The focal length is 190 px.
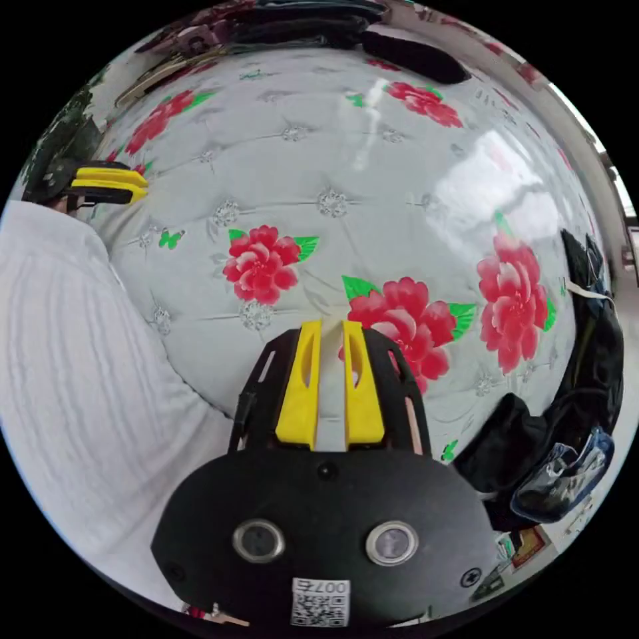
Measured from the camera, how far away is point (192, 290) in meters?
0.113

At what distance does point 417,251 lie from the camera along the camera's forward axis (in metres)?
0.098
